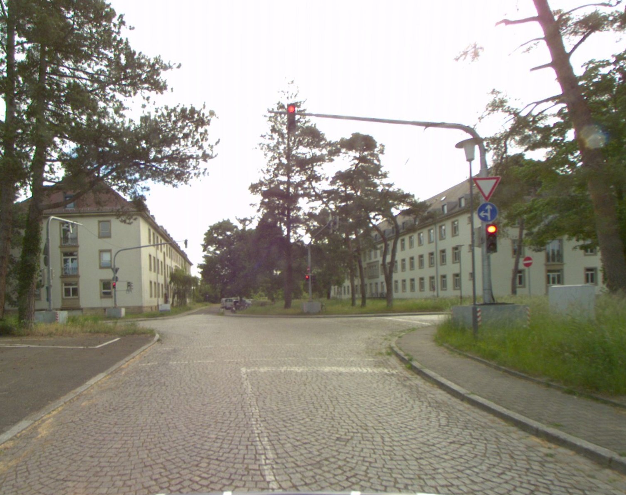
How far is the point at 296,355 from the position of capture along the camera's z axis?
10742mm

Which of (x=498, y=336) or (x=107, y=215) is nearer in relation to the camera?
(x=498, y=336)

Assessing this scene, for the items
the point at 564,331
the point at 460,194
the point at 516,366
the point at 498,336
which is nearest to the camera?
the point at 516,366

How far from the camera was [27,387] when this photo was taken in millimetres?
6231

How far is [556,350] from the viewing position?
7.42 meters

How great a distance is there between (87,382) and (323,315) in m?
25.9

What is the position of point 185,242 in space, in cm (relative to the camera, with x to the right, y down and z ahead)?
(-1165, -55, 3344)

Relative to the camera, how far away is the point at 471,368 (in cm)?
875

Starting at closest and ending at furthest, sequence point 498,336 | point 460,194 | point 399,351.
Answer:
1. point 498,336
2. point 399,351
3. point 460,194

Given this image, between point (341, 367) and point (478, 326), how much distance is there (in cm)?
392

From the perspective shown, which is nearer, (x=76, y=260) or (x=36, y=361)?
(x=36, y=361)

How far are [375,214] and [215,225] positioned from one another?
28427 mm

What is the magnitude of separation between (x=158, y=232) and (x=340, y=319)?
36379mm

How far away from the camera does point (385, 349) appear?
1249cm

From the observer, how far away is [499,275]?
50444mm

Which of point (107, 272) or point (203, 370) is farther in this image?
point (107, 272)

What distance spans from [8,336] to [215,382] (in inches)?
490

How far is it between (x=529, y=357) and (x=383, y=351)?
4726mm

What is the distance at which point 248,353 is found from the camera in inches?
433

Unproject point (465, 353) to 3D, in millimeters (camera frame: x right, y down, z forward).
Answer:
(3576, 2613, 10066)

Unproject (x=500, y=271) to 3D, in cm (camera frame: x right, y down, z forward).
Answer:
(2099, 313, 5050)

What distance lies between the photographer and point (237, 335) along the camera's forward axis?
16010 mm

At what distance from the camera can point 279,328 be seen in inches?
769
